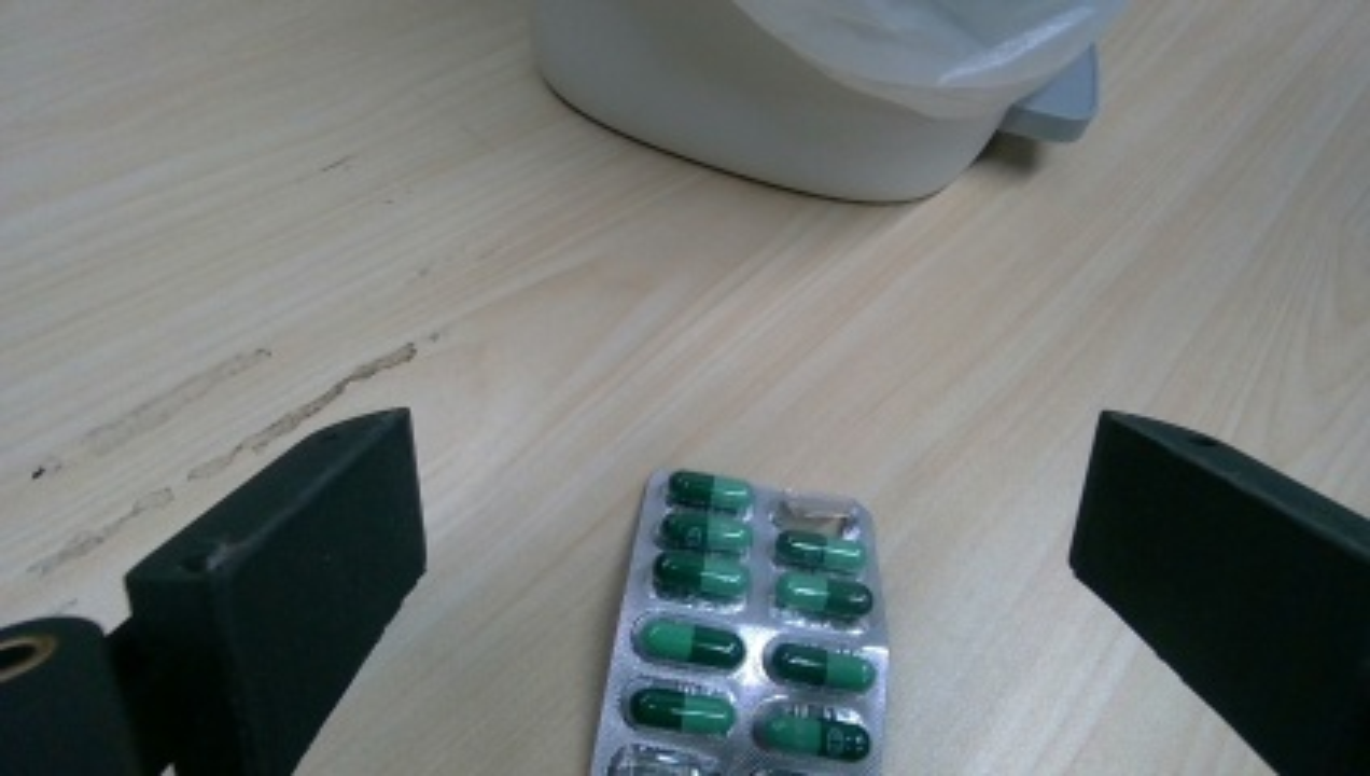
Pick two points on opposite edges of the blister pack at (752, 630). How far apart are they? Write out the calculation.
Actual span ≈ 5.9 cm
Opposite edges: (619, 621), (886, 640)
Span in the image = √((886 − 619)² + (640 − 621)²) = 268 px
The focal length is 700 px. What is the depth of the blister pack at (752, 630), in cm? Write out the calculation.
Distance = focal length × actual span / span in the image = 700 × 5.9 / 268 = 15.4 cm
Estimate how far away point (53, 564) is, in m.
0.151
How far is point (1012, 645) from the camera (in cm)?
16.7
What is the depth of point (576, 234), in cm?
22.5
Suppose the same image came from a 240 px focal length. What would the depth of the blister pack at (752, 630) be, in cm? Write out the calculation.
Distance = focal length × actual span / span in the image = 240 × 5.9 / 268 = 5.3 cm
